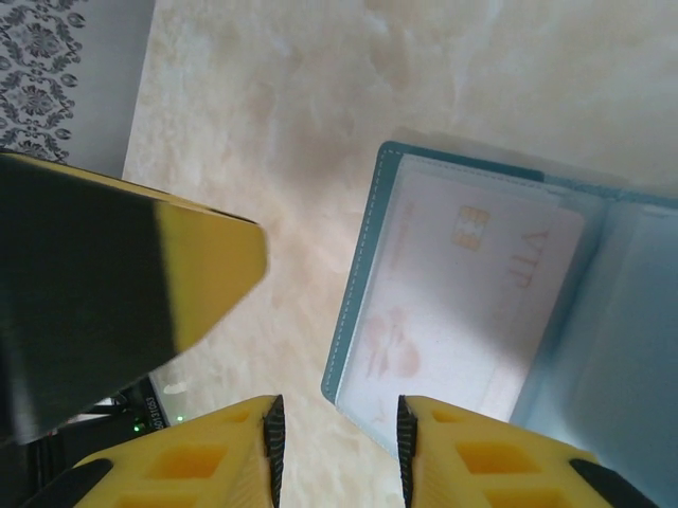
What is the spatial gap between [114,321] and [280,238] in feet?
0.409

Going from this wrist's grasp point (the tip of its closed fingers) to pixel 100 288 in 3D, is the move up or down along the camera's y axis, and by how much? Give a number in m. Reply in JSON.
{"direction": "up", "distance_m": 0.029}

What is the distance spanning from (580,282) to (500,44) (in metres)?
0.074

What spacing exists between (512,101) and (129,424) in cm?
33.8

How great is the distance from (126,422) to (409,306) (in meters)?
0.283

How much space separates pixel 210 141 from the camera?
0.270 m

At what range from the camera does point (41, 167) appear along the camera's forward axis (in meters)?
0.079

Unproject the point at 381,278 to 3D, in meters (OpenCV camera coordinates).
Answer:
(0.015, 0.007, 0.147)

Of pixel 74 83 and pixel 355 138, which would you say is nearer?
pixel 355 138

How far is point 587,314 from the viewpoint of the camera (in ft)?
0.340

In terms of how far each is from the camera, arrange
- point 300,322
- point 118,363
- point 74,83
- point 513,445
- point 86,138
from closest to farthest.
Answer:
1. point 513,445
2. point 118,363
3. point 300,322
4. point 74,83
5. point 86,138

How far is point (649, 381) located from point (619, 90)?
0.070m

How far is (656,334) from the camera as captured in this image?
0.309ft

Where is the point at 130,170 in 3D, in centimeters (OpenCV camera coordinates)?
(-20.3, -8.5, 40.3)

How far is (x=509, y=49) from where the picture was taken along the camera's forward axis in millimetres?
121

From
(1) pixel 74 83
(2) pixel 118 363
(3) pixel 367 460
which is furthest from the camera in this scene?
(1) pixel 74 83

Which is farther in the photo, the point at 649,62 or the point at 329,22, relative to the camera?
the point at 329,22

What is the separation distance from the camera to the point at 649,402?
0.095m

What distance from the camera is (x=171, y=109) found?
0.325 meters

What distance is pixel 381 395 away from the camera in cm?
14.5

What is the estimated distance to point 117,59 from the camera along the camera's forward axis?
1.465 feet

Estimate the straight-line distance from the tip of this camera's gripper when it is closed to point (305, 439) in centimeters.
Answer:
11.1

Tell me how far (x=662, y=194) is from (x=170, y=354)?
0.388 ft

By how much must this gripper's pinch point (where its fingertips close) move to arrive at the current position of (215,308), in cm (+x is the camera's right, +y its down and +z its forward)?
(-3.1, -2.3, 0.8)

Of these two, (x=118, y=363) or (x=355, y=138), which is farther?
(x=355, y=138)

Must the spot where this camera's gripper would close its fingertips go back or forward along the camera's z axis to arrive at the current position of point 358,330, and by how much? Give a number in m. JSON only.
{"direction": "forward", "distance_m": 0.062}

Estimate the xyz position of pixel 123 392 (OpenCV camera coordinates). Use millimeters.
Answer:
(-184, 114, 353)
